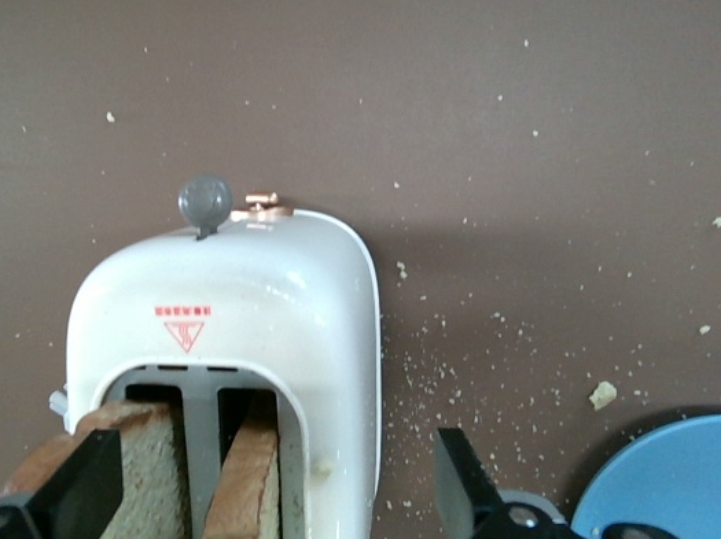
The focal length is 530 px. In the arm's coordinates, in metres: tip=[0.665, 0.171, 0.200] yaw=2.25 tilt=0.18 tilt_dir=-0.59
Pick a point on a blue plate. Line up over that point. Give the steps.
Blue plate: at (680, 480)
Spot straight below the gripper: (309, 376)
Offset right in the picture ~ 0.214 m
Offset up in the picture ~ -0.124 m
Picture right, in the arm's axes = (cos(yaw), sin(yaw)) = (cos(2.25), sin(2.25)) = (-0.628, 0.778)
Picture up, in the arm's axes = (-sin(yaw), cos(yaw)) = (-0.778, -0.628)
Move = offset right * picture right + offset up * picture up = 0.214 * (-0.628, 0.778) + (-0.124) * (-0.778, -0.628) = (-0.038, 0.244) m
Target = tip + move = (0.665, 0.171) + (-0.038, 0.244) = (0.627, 0.415) m
Distance to move = sqrt((-0.038)**2 + 0.244**2) = 0.247 m
Lined up before the move (within 0.02 m)? 0.247 >= 0.02, so no
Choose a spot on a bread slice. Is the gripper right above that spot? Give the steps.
Bread slice: at (149, 531)
Spot straight below the gripper: (309, 376)
Offset right in the picture ~ -0.064 m
Offset up in the picture ~ -0.062 m
Picture right, in the arm's axes = (cos(yaw), sin(yaw)) = (cos(2.25), sin(2.25)) = (-0.628, 0.778)
Picture up, in the arm's axes = (-sin(yaw), cos(yaw)) = (-0.778, -0.628)
Move = offset right * picture right + offset up * picture up = -0.064 * (-0.628, 0.778) + (-0.062) * (-0.778, -0.628) = (0.088, -0.011) m
Target = tip + move = (0.665, 0.171) + (0.088, -0.011) = (0.753, 0.160) m
Distance to move = sqrt(0.088**2 + (-0.011)**2) = 0.089 m
Lined up (within 0.02 m)? 0.089 >= 0.02, so no
